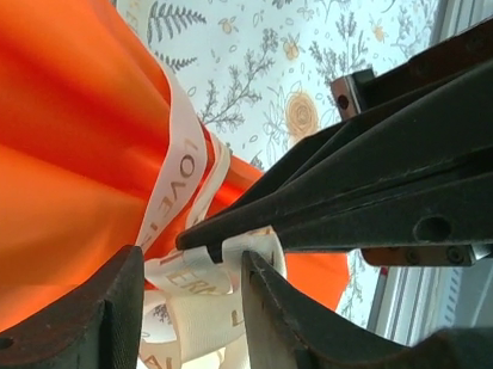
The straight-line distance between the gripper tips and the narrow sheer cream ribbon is 0.04 metres.
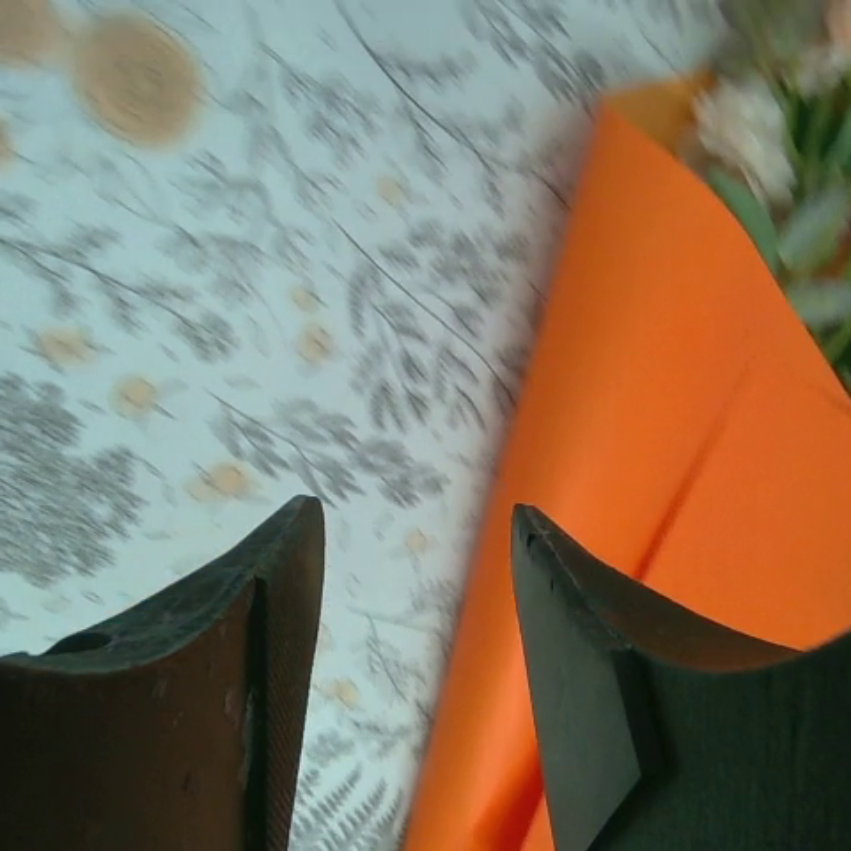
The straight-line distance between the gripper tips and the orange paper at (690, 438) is 0.19 metres.
